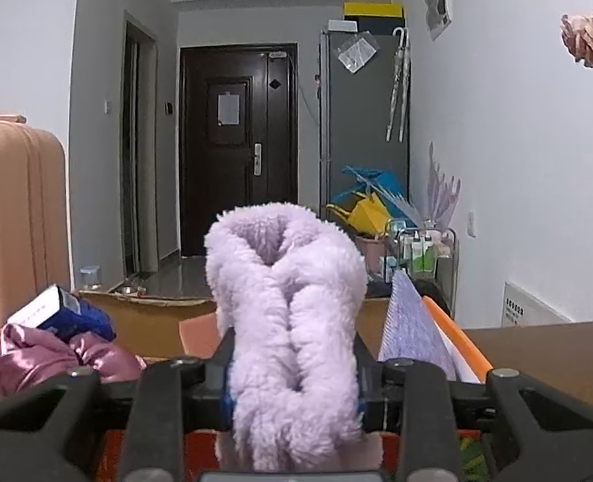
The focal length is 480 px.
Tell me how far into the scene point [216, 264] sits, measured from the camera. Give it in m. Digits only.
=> 0.14
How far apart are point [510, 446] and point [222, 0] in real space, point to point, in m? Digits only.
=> 4.86
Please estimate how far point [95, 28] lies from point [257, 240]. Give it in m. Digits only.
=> 3.15
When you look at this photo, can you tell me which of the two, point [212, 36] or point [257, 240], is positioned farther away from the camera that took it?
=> point [212, 36]
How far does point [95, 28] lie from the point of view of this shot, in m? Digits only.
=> 2.70
